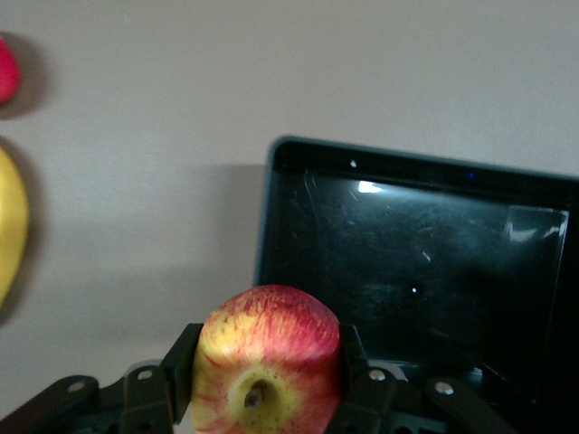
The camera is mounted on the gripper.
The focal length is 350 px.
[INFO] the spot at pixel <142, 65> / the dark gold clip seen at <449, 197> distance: no dark gold clip in view
[INFO] the apple-the spot at pixel <9, 129> closer to camera: the apple
[INFO] the spot at pixel <395, 259> distance to camera: 34.5 cm
